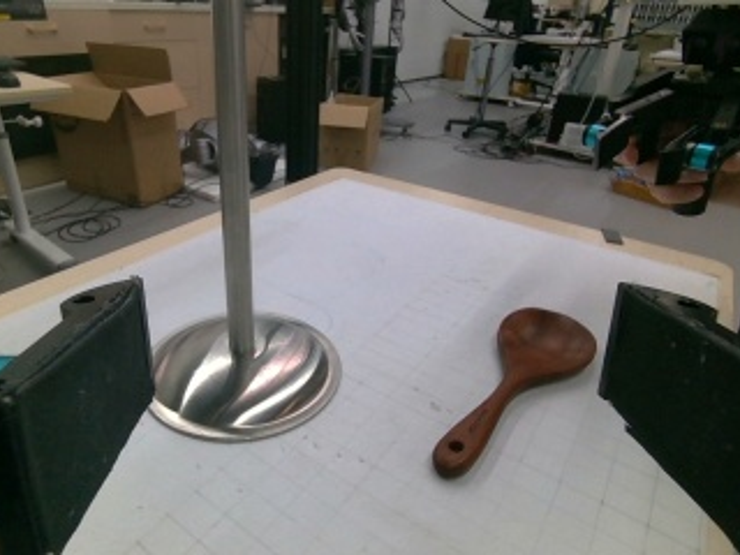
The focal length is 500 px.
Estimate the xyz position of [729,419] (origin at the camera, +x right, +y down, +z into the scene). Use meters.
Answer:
(0.047, 0.019, 0.070)

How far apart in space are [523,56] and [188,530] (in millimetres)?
4800

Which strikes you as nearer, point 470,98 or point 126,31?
point 126,31

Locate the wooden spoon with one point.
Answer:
[512, 382]

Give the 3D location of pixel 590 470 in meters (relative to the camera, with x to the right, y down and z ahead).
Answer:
(0.136, 0.120, 0.323)

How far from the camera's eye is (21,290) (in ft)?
1.448

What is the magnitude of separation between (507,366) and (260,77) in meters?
3.335

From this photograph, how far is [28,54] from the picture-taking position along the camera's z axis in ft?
6.908

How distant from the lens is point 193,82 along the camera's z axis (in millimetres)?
2799

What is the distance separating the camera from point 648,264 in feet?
1.984

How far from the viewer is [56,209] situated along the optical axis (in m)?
2.128

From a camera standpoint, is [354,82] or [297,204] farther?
[354,82]

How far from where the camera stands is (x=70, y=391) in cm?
6.1

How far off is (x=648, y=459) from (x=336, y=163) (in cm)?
273.5

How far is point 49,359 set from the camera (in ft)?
0.190

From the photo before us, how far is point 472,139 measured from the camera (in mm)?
3910

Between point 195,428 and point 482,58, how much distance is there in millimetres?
4976

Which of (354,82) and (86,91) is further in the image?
(354,82)
